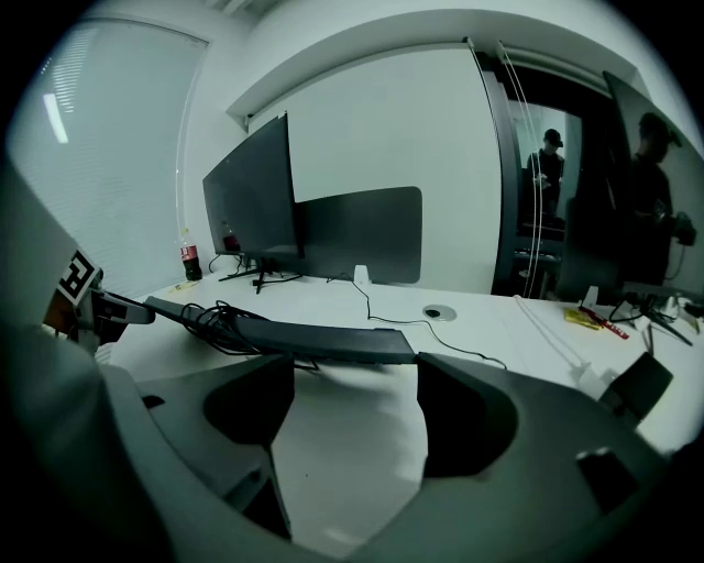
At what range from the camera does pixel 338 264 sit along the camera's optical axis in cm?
49.9

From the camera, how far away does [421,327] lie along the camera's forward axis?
0.27 metres

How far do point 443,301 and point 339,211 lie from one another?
35.0 centimetres

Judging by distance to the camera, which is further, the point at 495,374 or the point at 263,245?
the point at 263,245

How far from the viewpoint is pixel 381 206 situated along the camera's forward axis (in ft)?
1.26

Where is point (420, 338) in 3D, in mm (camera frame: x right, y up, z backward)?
(102, -95, -240)

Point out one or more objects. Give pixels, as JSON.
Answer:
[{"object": "slatted blind", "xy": [106, 132]}]

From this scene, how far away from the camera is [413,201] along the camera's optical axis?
1.153ft

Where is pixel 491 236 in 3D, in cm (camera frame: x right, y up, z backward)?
(45.6, 13.4, -45.9)

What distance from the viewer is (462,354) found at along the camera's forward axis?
19.4cm

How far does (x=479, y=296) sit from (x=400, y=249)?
0.23 m

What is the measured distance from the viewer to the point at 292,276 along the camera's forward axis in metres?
0.59

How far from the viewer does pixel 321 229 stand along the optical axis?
1.576 ft

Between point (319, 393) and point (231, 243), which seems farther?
point (231, 243)

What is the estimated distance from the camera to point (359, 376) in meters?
0.18

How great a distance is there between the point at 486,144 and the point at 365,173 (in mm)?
444

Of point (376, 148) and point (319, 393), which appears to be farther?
point (376, 148)

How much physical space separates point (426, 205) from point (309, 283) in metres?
0.47
